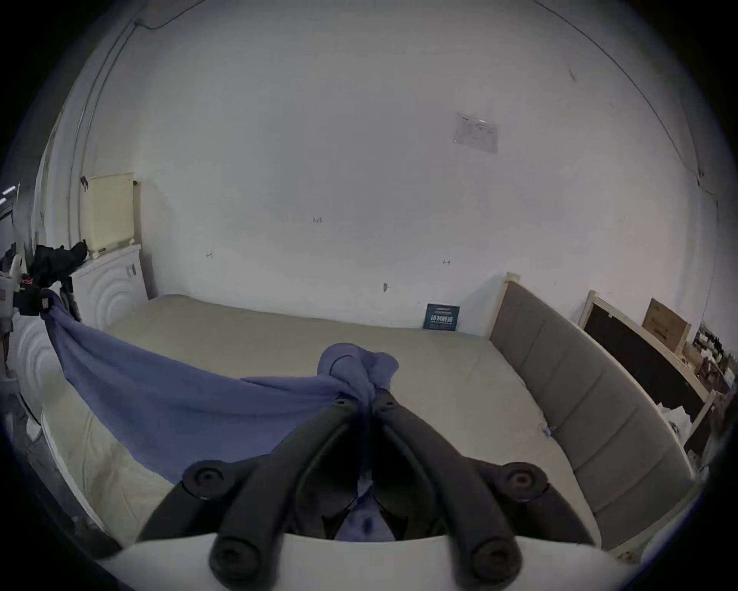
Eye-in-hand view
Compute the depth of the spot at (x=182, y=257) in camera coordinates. I'd estimate 99.6 cm.
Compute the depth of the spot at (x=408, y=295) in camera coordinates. I'd estimate 104.9 cm.
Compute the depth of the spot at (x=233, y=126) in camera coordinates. I'd estimate 72.7 cm.
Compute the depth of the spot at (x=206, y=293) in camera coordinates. I'd estimate 107.5 cm.
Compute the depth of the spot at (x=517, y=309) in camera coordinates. I'd estimate 81.3 cm.
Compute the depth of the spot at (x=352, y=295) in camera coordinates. I'd estimate 105.5 cm.
